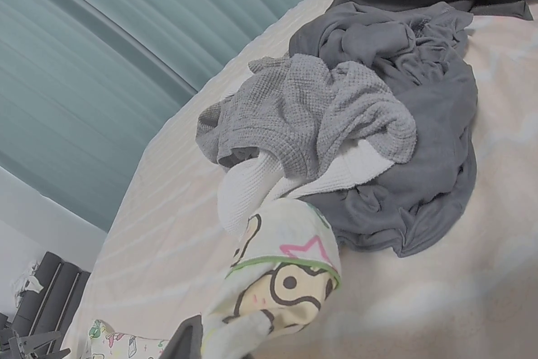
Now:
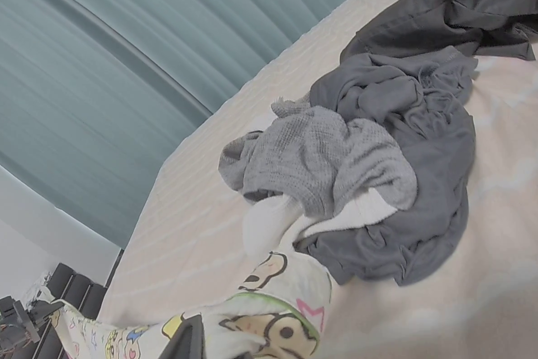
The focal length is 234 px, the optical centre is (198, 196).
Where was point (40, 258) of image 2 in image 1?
[27, 248]
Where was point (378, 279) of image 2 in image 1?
[373, 249]
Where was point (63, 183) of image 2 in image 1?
[47, 170]
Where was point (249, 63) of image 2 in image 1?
[235, 41]
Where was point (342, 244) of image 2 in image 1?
[329, 209]
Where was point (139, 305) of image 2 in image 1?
[118, 289]
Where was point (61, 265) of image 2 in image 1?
[48, 254]
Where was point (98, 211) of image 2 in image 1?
[84, 198]
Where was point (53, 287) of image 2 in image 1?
[41, 276]
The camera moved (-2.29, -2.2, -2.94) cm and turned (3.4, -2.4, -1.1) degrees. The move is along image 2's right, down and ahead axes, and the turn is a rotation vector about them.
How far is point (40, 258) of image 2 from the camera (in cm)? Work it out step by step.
Same point in image 1: (27, 248)
Lens distortion: too large to triangulate
Estimated depth ≈ 178.8 cm
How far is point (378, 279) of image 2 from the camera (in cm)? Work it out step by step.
Same point in image 1: (373, 249)
Lens distortion: too large to triangulate
Estimated depth ≈ 16.2 cm
